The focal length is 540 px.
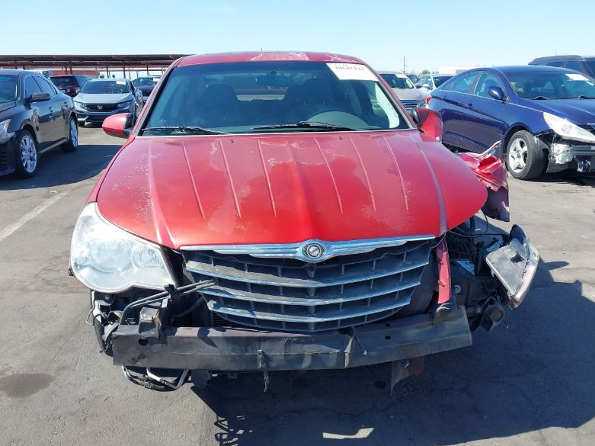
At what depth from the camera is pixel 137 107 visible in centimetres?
1519

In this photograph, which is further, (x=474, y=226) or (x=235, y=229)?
(x=474, y=226)

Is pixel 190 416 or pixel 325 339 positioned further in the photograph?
pixel 190 416

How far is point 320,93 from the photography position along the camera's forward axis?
392 centimetres

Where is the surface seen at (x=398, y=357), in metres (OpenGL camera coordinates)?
(0.44, -0.59, -2.35)

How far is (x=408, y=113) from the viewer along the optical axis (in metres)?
3.93

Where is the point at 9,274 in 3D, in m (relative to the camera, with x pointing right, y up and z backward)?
(-2.42, -0.43, -4.47)

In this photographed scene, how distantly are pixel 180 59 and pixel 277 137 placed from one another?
5.43 ft

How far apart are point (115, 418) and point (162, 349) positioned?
2.42 feet

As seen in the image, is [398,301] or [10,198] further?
[10,198]

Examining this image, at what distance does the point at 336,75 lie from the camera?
4.08 meters

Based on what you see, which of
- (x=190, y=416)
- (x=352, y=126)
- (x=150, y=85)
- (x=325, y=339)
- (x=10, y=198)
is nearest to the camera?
(x=325, y=339)

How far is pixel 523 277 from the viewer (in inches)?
102

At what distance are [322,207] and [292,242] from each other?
0.89 feet

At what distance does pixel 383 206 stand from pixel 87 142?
1140cm

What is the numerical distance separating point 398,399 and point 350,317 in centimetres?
81

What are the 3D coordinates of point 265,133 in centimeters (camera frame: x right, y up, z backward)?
(-20, 56, -336)

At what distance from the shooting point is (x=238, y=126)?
11.6ft

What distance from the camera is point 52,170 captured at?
9.00 m

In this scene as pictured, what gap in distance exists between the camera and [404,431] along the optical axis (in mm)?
2608

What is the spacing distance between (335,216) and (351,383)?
1.09 meters

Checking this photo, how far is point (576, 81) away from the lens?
8.53 metres

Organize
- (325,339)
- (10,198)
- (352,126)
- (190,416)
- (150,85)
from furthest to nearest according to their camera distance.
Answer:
1. (150,85)
2. (10,198)
3. (352,126)
4. (190,416)
5. (325,339)
